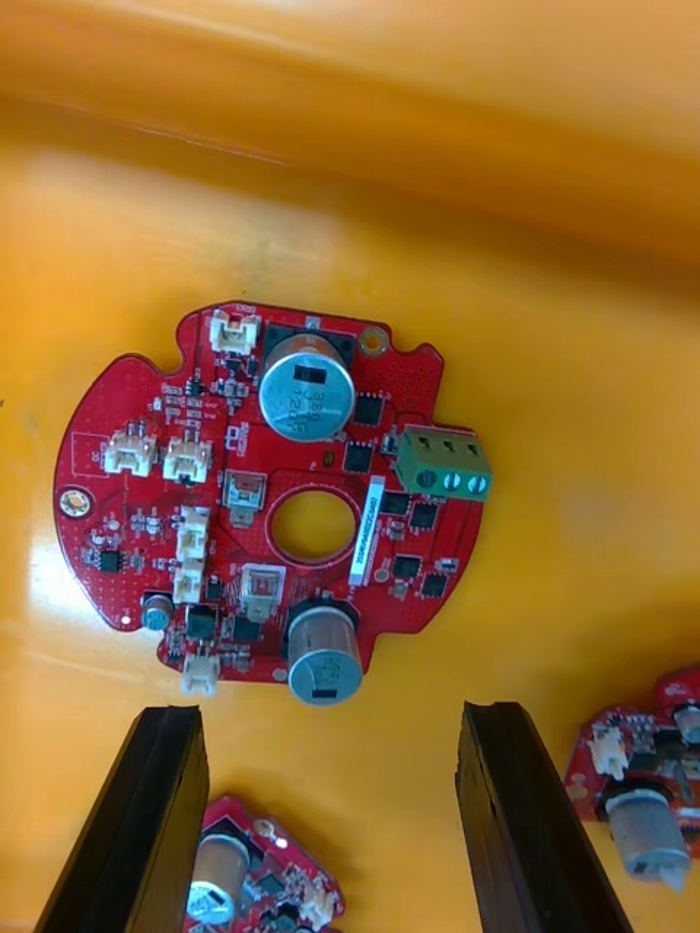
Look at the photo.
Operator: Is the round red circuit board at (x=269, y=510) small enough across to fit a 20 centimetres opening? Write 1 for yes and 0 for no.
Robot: 1
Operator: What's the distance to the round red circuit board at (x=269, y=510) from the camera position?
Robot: 12.4 centimetres.
